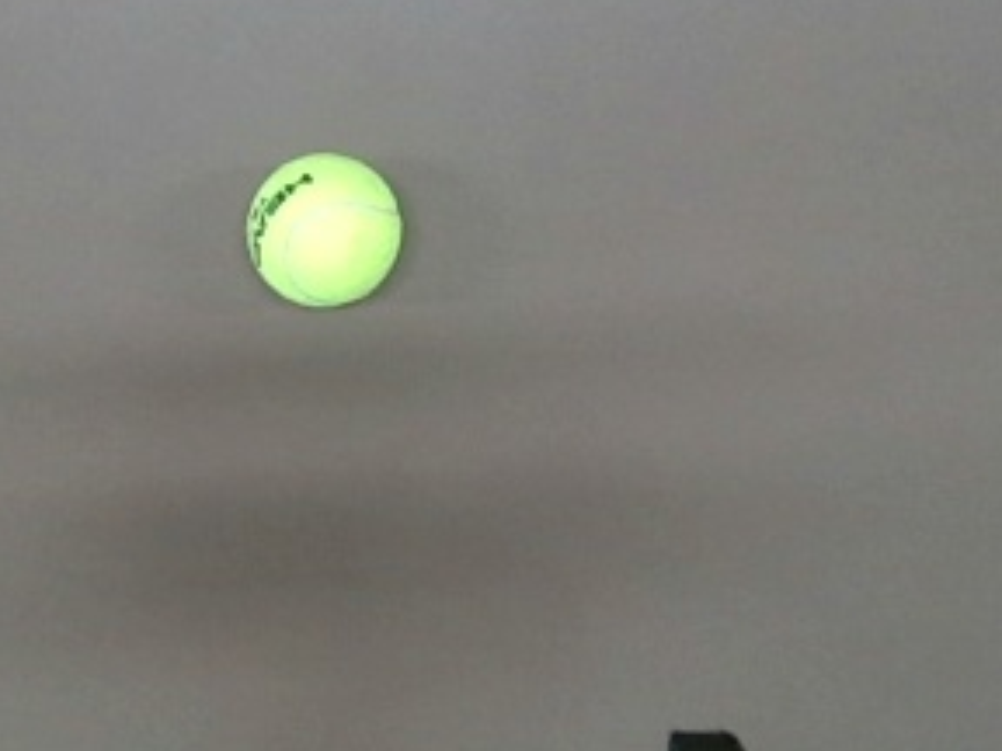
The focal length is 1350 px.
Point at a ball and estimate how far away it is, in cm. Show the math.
Pixel: (328, 213)
Edge pixels: (248, 231), (401, 231)
Apparent size = 401 - 248 = 153 px
Actual size ≈ 6.4 cm
Depth = focal length × actual size / apparent size = 1350 × 6.4 / 153 = 56.5 cm
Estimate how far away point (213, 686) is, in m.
0.643
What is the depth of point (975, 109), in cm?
59.0
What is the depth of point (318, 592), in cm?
63.4
